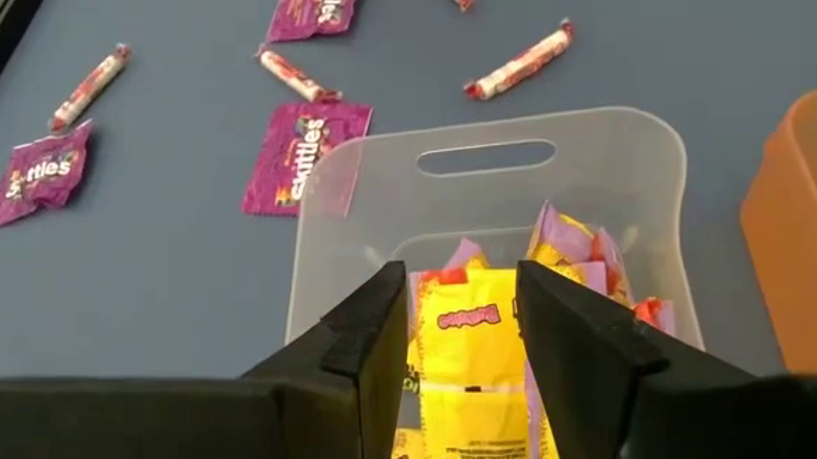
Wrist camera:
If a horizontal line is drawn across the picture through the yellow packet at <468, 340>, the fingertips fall above it.
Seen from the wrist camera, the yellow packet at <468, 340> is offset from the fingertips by 0.9 centimetres to the right.
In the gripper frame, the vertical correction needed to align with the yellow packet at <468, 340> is 5.2 centimetres down.
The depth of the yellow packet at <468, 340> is 17.6 centimetres.
